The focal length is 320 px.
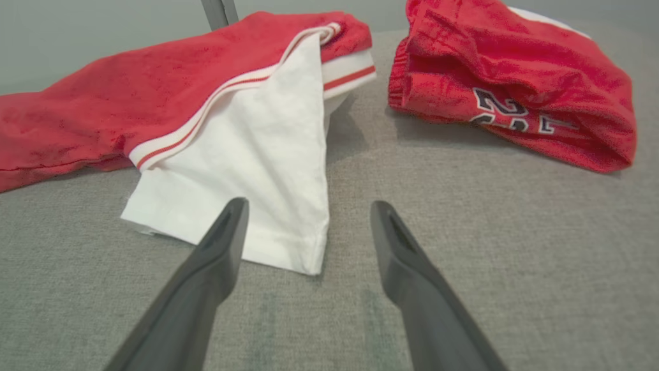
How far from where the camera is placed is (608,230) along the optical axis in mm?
162

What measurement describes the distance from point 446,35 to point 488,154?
0.076 metres

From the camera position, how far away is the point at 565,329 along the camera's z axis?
0.438 feet

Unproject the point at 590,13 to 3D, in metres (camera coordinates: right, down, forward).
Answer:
(0.500, -0.330, 0.610)

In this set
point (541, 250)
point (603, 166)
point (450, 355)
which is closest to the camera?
point (450, 355)

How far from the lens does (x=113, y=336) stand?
0.465 ft

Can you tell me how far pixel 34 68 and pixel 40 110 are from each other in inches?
31.48

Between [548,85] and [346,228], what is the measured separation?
0.427 feet

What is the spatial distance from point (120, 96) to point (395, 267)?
8.34 inches

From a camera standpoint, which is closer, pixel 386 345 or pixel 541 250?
pixel 386 345

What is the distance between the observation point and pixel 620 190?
0.178 m

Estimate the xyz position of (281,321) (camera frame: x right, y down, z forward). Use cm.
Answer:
(-2.2, 6.3, 14.1)

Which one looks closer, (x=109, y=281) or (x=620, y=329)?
(x=620, y=329)

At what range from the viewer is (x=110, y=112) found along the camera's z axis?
201 millimetres

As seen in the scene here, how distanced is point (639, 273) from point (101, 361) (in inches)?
10.01

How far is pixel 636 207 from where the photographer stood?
16.9 centimetres

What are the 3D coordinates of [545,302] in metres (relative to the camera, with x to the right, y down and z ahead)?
(0.096, 0.052, 0.141)

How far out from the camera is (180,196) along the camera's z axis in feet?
0.581

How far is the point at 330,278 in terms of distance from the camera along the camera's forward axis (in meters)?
0.153

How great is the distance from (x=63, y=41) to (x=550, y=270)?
0.970 metres

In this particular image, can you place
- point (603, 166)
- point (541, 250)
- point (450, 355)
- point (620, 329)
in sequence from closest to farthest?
point (450, 355), point (620, 329), point (541, 250), point (603, 166)

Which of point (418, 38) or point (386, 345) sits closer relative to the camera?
point (386, 345)

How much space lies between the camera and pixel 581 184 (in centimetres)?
18.2
